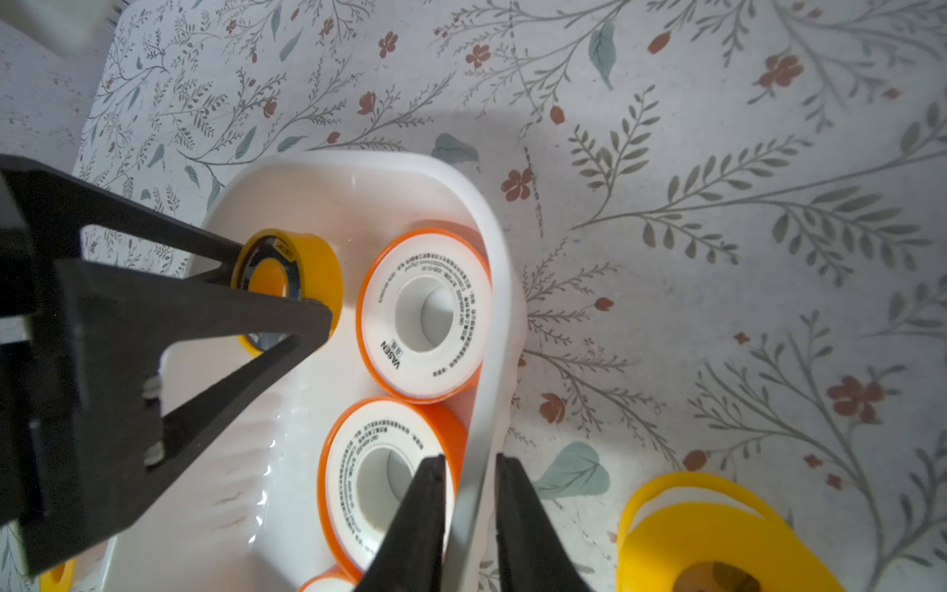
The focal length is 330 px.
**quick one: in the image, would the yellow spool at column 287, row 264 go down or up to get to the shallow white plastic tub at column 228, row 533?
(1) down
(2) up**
(1) down

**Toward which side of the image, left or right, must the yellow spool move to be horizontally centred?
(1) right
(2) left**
(1) right

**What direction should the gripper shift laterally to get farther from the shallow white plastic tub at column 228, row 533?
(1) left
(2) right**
(2) right

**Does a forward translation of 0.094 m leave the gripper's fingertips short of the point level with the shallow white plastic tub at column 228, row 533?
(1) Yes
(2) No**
(2) No

